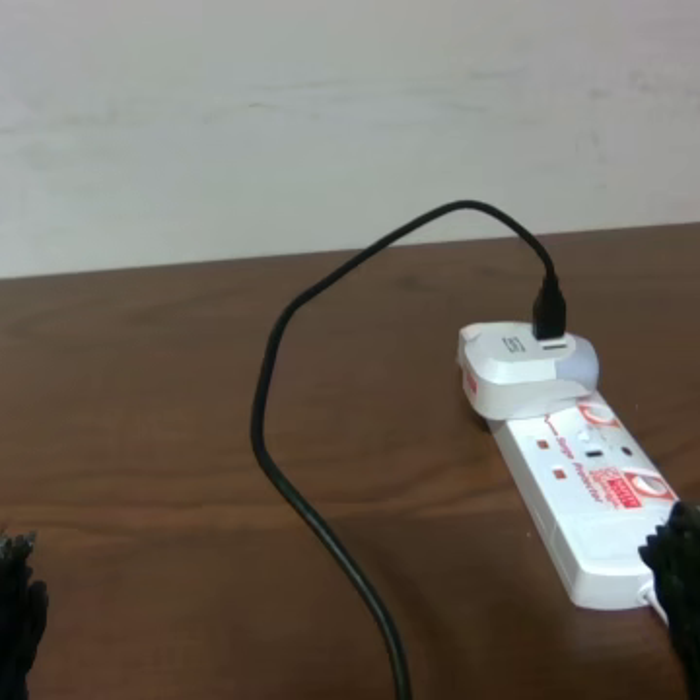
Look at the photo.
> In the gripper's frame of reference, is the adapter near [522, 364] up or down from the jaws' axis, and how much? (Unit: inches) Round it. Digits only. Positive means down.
3
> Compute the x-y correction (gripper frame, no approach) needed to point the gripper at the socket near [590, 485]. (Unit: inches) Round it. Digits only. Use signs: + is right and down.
5, 4
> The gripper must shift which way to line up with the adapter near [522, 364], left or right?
right
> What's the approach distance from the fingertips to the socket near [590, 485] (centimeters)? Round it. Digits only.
17
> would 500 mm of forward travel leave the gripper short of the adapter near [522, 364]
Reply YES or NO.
NO
